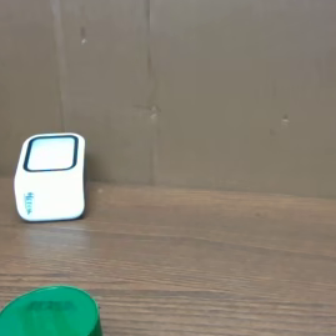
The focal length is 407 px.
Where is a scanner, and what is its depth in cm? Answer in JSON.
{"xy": [52, 175], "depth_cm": 53.7}
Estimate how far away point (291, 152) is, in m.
0.59
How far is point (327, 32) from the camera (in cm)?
51.5
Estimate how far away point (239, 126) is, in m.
0.59
